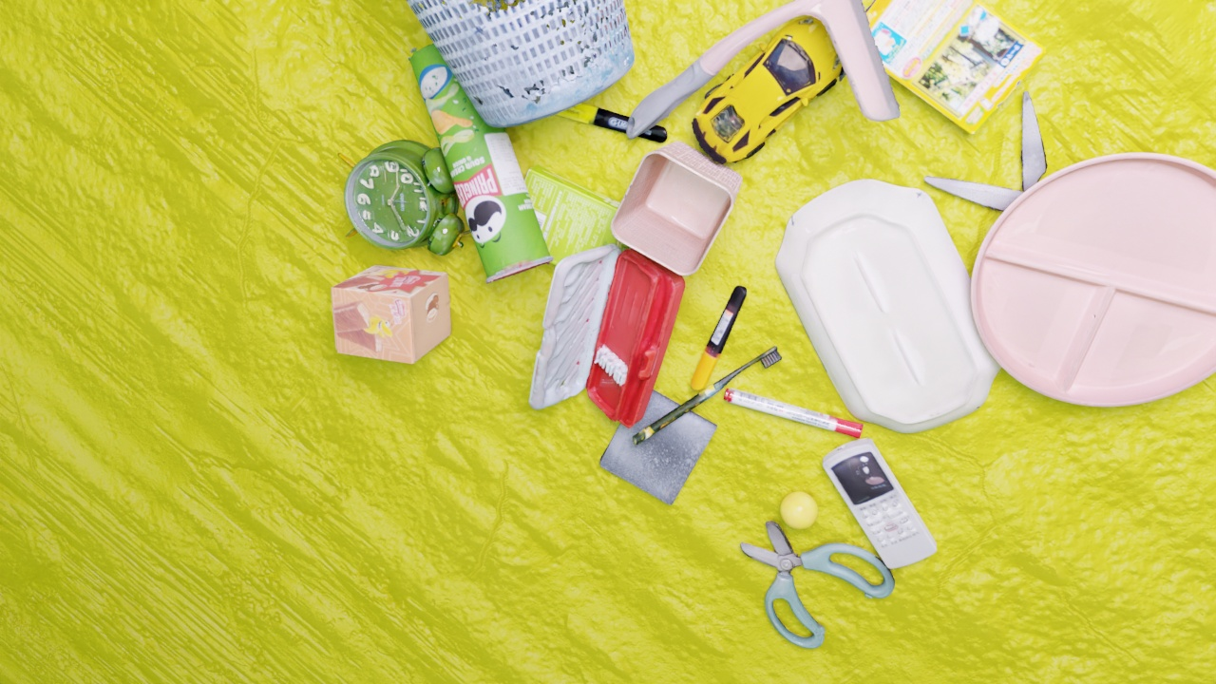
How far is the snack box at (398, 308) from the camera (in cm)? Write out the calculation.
Edge pixels: (332, 314), (450, 314)
Real size across the line of sight ~ 13.0 cm
Size in pixels = 450 - 332 = 118 px
Focal length ~ 870 px
Distance = focal length * real size / size in pixels = 870 * 13.0 / 118 = 95.8 cm
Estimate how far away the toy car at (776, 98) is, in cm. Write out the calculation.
Edge pixels: (700, 147), (829, 36)
Real size across the line of sight ~ 15.3 cm
Size in pixels = sqrt((829 - 700)**2 + (147 - 36)**2) = 170 px
Distance = focal length * real size / size in pixels = 870 * 15.3 / 170 = 78.3 cm
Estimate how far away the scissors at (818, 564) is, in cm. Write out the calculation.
Edge pixels: (743, 542), (819, 646)
Real size across the line of sight ~ 14.3 cm
Size in pixels = sqrt((819 - 743)**2 + (646 - 542)**2) = 129 px
Distance = focal length * real size / size in pixels = 870 * 14.3 / 129 = 96.4 cm
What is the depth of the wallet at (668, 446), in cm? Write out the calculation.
Edge pixels: (678, 404), (633, 485)
Real size across the line of sight ~ 10.3 cm
Size in pixels = sqrt((678 - 633)**2 + (485 - 404)**2) = 93 px
Distance = focal length * real size / size in pixels = 870 * 10.3 / 93 = 96.4 cm
